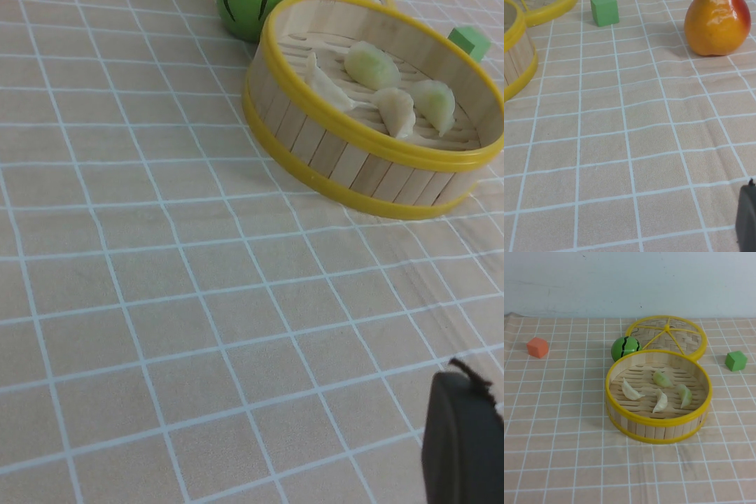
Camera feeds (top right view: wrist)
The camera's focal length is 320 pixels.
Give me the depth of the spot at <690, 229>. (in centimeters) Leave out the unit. 23.7
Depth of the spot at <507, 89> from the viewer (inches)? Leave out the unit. 14.8
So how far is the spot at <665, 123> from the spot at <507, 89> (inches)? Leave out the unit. 7.5
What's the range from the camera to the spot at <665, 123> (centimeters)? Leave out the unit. 32.5
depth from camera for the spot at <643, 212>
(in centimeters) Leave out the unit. 25.1
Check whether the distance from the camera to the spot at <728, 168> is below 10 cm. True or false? false
